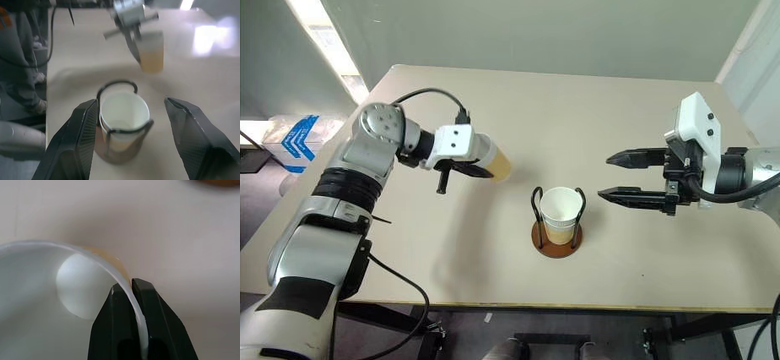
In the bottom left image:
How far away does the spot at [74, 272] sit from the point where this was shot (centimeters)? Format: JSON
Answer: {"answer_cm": 13.5}
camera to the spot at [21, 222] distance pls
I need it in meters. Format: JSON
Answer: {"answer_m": 0.248}
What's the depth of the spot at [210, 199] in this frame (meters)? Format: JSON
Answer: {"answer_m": 0.178}
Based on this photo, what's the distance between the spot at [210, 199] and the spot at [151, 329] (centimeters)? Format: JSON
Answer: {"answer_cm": 15.8}
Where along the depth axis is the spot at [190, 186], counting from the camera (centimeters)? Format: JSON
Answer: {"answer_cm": 18.2}
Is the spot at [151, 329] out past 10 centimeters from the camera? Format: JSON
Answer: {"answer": false}
